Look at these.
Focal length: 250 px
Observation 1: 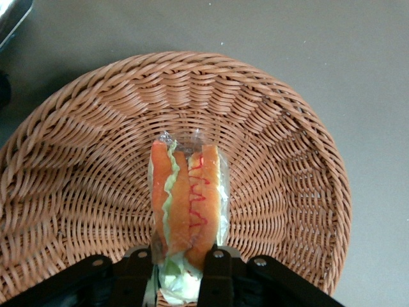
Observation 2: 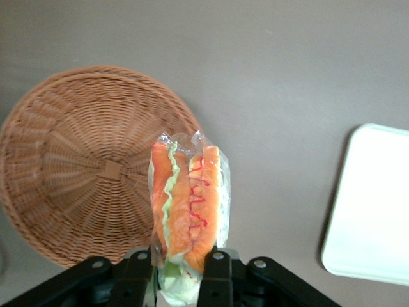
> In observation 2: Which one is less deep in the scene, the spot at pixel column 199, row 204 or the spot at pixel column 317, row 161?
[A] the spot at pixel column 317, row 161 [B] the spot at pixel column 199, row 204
B
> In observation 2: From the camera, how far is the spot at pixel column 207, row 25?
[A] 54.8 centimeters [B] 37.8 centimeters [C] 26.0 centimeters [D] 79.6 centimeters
B
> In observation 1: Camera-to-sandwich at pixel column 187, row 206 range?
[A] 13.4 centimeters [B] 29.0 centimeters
A
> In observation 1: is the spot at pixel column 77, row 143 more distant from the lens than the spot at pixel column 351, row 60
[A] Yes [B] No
B
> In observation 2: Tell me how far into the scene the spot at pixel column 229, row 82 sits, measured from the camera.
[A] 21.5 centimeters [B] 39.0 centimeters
B
